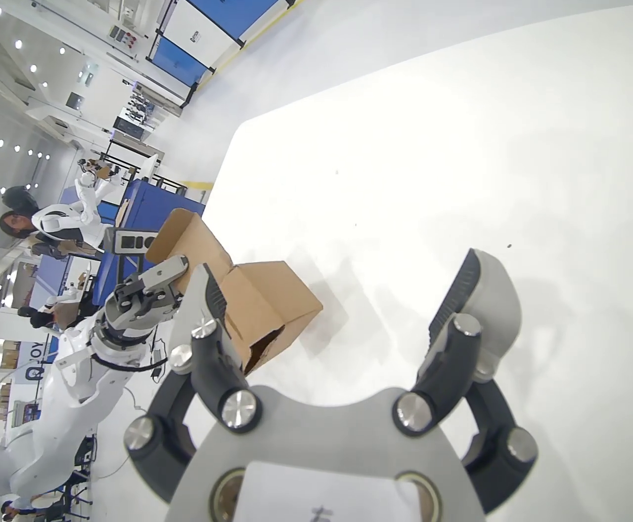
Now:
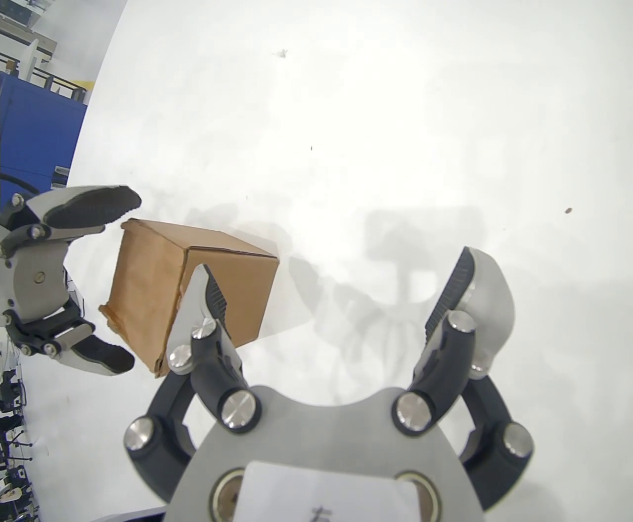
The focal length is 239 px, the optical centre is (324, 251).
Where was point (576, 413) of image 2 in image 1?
[537, 380]
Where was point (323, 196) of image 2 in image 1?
[363, 253]
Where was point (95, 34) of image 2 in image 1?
[194, 147]
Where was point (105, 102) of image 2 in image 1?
[218, 202]
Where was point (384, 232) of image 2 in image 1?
[400, 272]
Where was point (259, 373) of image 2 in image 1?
[324, 375]
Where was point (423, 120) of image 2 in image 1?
[417, 206]
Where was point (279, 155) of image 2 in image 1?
[335, 231]
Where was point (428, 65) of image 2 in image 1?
[417, 175]
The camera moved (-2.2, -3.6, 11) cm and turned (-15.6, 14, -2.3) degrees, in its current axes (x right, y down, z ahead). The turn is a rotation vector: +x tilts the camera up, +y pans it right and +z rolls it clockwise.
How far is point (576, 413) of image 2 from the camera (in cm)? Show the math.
Same point in image 1: (537, 380)
Lens distortion: too large to triangulate
Depth by eye ≈ 11.2 cm
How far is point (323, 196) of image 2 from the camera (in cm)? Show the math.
Same point in image 1: (363, 253)
Lens distortion: small
Corrected for the turn = (363, 253) rotated by (15.6, -14, 2.3) degrees = (305, 187)
Shift in x = 305 - 323 = -18 px
Pixels from centre = 305 - 324 = -19 px
Depth = (focal length × move right - pixels from centre × move ahead) / shift = (239 × (-2.2) - (-19) × 11) / (-18) = (-525.8 - (-209)) / (-18) = -316.8 / (-18) = 17.6 cm
